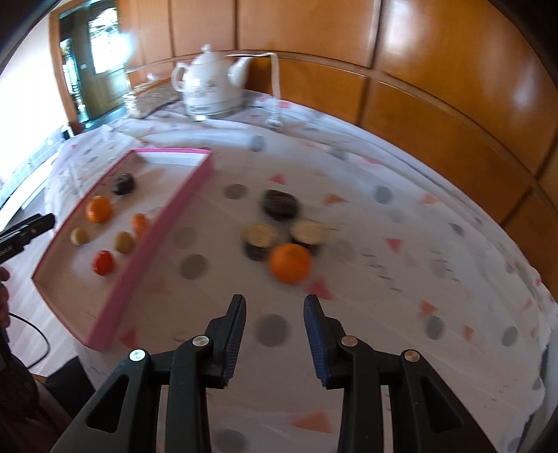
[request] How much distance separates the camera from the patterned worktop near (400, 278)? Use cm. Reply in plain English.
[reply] Looking through the camera, the patterned worktop near (400, 278) is about 22.1 cm away.
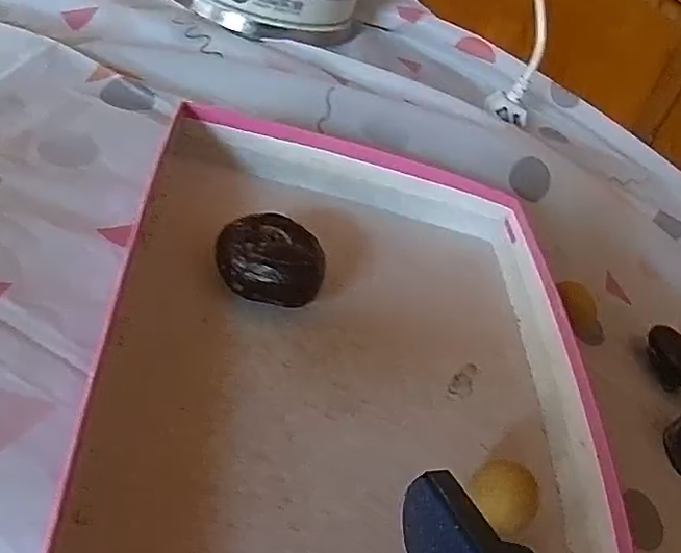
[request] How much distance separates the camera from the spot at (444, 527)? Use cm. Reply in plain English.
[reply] Looking through the camera, the spot at (444, 527) is about 10.3 cm away.
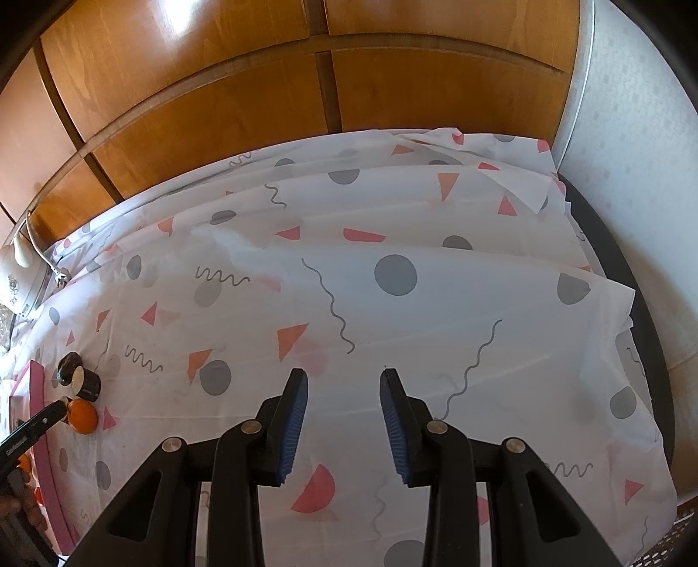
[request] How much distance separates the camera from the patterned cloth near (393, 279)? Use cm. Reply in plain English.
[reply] Looking through the camera, the patterned cloth near (393, 279) is about 19.0 cm away.
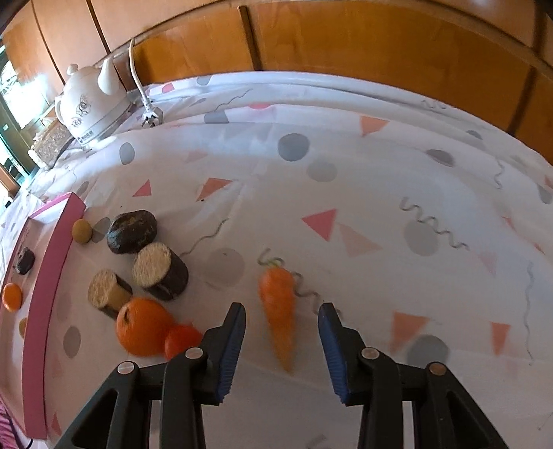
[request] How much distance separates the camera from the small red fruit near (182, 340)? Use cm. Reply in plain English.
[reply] Looking through the camera, the small red fruit near (182, 340) is about 10.9 cm away.
